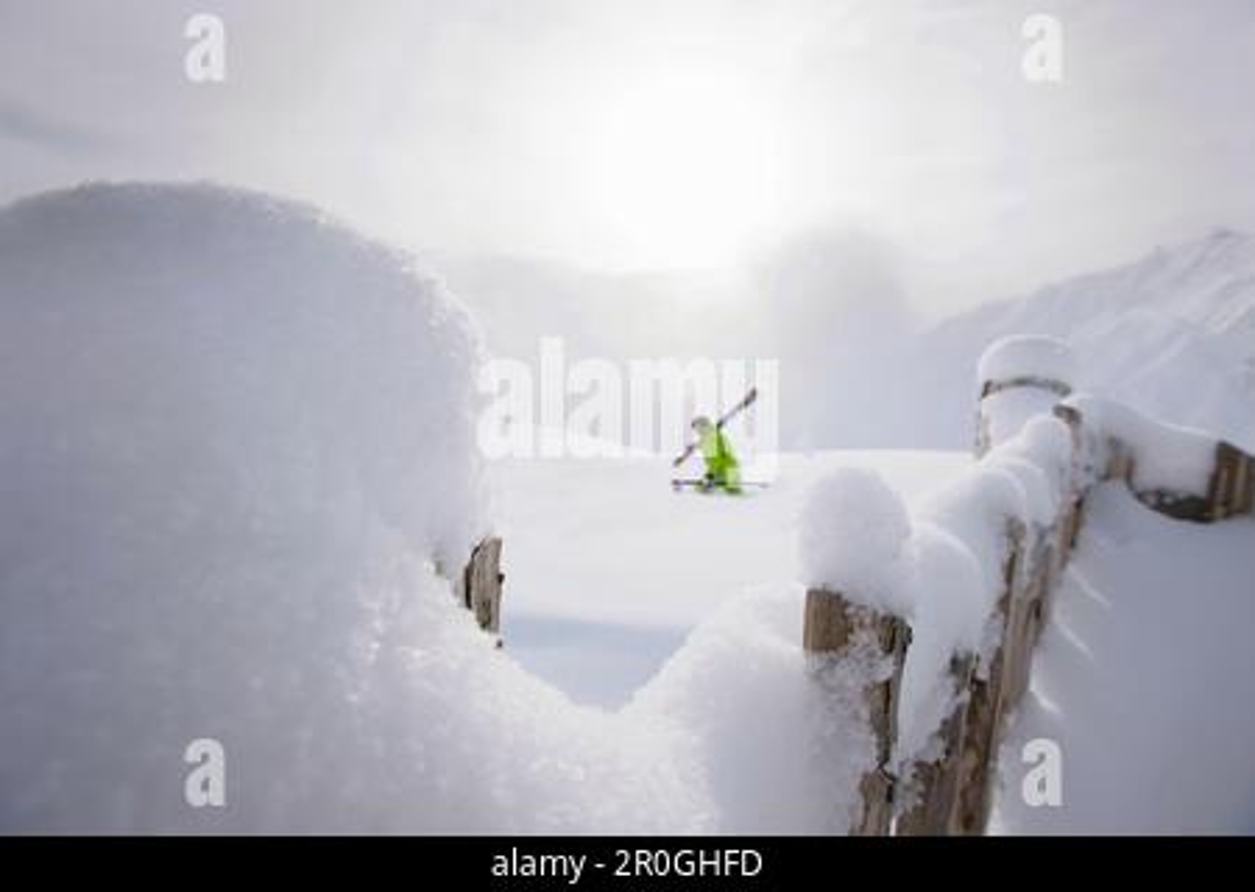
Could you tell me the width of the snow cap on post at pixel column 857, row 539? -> 0.5 feet
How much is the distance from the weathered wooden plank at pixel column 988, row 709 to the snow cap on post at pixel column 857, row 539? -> 2.9 feet
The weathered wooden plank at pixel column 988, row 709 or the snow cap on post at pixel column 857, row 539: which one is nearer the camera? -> the snow cap on post
